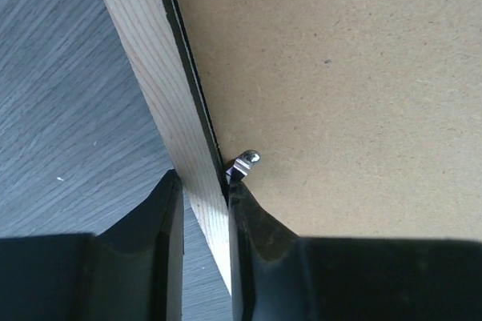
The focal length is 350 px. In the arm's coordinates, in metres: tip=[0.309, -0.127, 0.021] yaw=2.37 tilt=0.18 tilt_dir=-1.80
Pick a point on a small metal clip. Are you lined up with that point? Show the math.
Small metal clip: at (238, 166)
Where the gripper would land: (209, 184)
Gap right in the picture ≈ 0.012 m
Gap up in the picture ≈ 0.013 m
Picture right, in the arm's axes = (cos(yaw), sin(yaw)) = (cos(2.37), sin(2.37)) = (-0.717, 0.697)
Picture up, in the arm's axes = (-sin(yaw), cos(yaw)) = (-0.697, -0.717)
Move = gap right × picture right + gap up × picture up = 0.012 × (-0.717, 0.697) + 0.013 × (-0.697, -0.717) = (-0.018, -0.001) m
Target = tip + move = (0.309, -0.127) + (-0.018, -0.001) = (0.291, -0.128) m
Distance to move = √((-0.018)² + (-0.001)²) = 0.018 m
Lined up (within 0.02 m)? 0.018 < 0.02, so yes
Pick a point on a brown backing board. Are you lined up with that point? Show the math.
Brown backing board: at (375, 59)
Where the gripper would land: (209, 184)
Gap right in the picture ≈ 0.051 m
Gap up in the picture ≈ 0.062 m
Picture right, in the arm's axes = (cos(yaw), sin(yaw)) = (cos(2.37), sin(2.37)) = (-0.717, 0.697)
Picture up, in the arm's axes = (-sin(yaw), cos(yaw)) = (-0.697, -0.717)
Move = gap right × picture right + gap up × picture up = 0.051 × (-0.717, 0.697) + 0.062 × (-0.697, -0.717) = (-0.080, -0.009) m
Target = tip + move = (0.309, -0.127) + (-0.080, -0.009) = (0.229, -0.136) m
Distance to move = √((-0.080)² + (-0.009)²) = 0.081 m
Lined up (within 0.02 m)? 0.081 ≥ 0.02, so no
